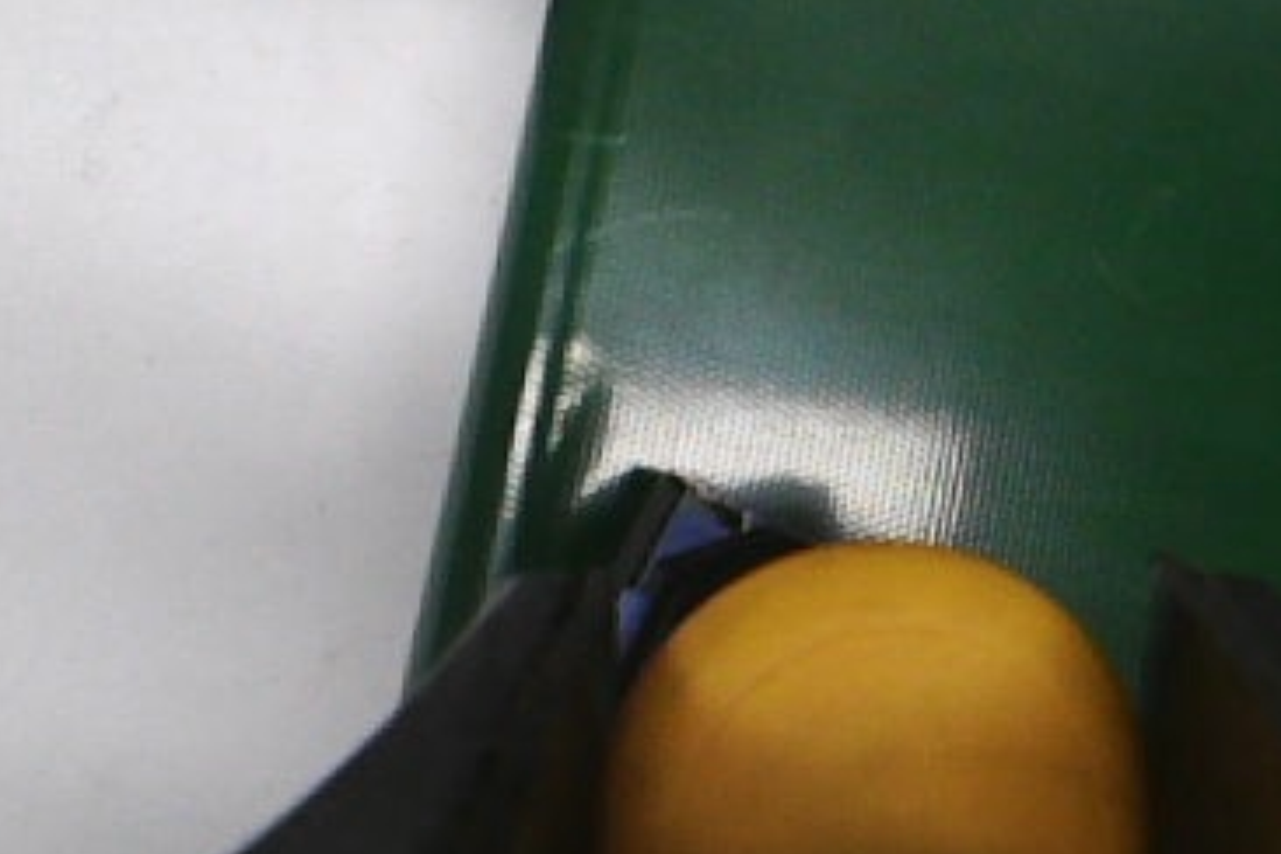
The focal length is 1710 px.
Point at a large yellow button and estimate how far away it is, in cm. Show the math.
Position in the image: (880, 796)
Endpoints: (603, 845), (1142, 845)
Size in the image = 1142 - 603 = 539 px
Actual size ≈ 3.7 cm
Depth = focal length * actual size / size in the image = 1710 * 3.7 / 539 = 11.7 cm
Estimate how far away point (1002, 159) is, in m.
0.19
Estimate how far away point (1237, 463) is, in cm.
19.7
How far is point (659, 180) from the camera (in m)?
0.18
